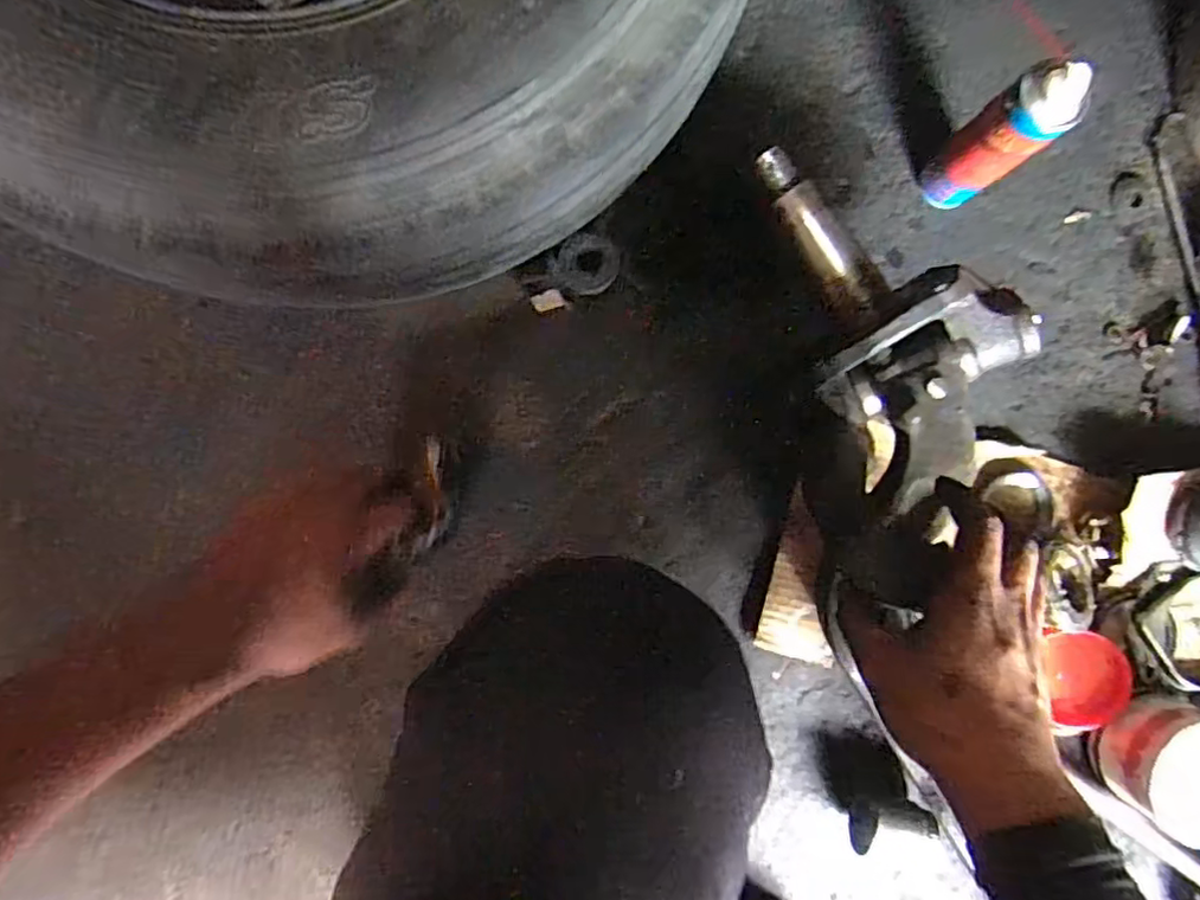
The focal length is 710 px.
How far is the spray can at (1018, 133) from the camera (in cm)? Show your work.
Endpoints: (922, 199), (1092, 67)
Actual size ≈ 17.4 cm
Apparent size = √((1092 - 922)² + (199 - 67)²) = 215 px
Distance from the camera = focal length · actual size / apparent size = 710 · 17.4 / 215 = 57.5 cm
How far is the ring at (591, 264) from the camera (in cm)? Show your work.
Endpoints: (552, 265), (621, 265)
Actual size ≈ 6.1 cm
Apparent size = 621 - 552 = 69 px
Distance from the camera = focal length · actual size / apparent size = 710 · 6.1 / 69 = 62.8 cm
